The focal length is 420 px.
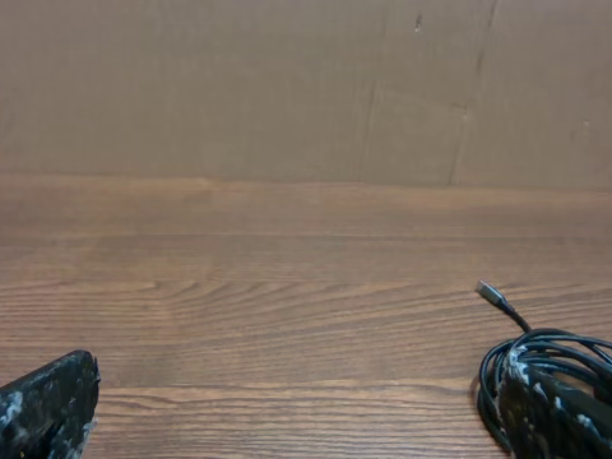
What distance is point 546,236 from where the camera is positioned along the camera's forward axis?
20.84 inches

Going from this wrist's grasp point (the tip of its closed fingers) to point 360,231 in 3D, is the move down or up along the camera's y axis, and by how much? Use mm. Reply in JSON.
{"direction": "up", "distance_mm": 32}

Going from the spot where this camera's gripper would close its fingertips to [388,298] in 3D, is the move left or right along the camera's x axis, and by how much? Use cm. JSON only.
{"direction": "right", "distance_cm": 8.0}

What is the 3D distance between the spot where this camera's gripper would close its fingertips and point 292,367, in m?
0.230

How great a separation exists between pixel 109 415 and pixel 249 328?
120mm

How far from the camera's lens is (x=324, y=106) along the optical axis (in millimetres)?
584

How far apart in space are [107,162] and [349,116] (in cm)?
35.3

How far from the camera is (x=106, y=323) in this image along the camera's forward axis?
0.339 m

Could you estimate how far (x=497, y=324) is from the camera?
1.234ft

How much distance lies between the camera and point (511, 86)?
23.44 inches

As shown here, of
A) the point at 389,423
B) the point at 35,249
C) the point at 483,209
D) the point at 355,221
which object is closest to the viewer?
the point at 389,423

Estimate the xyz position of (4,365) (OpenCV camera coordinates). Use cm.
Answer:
(-21.8, 9.8, 29.5)

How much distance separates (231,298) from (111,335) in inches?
4.05

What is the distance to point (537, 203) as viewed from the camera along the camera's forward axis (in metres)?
0.622

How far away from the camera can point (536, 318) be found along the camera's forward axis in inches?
15.24

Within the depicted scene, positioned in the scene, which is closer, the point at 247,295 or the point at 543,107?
the point at 247,295

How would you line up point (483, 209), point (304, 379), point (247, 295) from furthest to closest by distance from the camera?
1. point (483, 209)
2. point (247, 295)
3. point (304, 379)

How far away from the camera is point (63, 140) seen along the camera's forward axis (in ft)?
1.867

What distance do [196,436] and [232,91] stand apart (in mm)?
439

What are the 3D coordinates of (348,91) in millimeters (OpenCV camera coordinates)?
(59, -192, 576)

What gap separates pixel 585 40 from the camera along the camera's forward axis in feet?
1.882

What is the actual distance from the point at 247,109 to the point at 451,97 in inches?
11.50

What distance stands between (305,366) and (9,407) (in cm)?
26.4

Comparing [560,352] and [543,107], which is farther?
[543,107]

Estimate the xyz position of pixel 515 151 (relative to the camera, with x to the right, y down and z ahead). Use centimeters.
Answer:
(32.8, -12.3, 64.6)

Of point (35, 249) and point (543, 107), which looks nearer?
point (35, 249)

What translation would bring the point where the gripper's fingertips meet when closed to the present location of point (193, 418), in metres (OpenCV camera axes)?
(-0.073, 0.090, 0.175)
